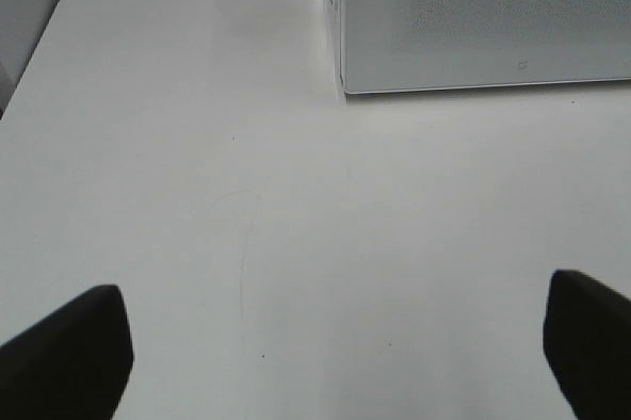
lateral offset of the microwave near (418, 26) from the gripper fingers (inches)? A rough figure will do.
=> 3 right
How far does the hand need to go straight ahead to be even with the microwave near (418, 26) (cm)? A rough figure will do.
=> 40
